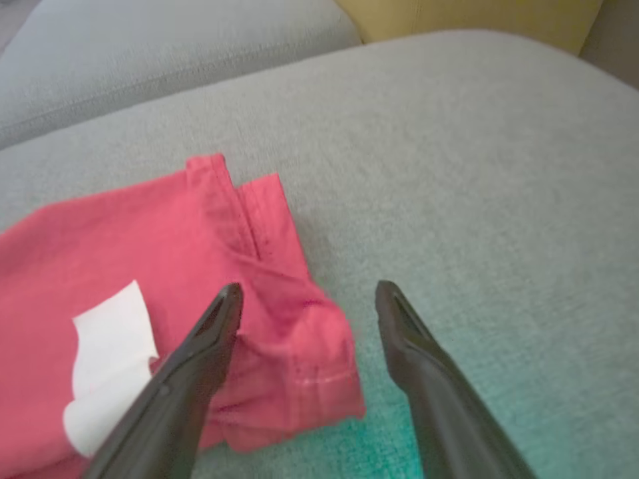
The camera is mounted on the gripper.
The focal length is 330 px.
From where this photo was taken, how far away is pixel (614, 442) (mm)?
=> around 96 mm
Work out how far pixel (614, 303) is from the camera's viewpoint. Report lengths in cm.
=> around 12.4 cm
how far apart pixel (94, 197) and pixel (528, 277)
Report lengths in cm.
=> around 18.6 cm
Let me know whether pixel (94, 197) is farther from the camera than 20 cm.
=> no
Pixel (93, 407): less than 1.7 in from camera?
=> no
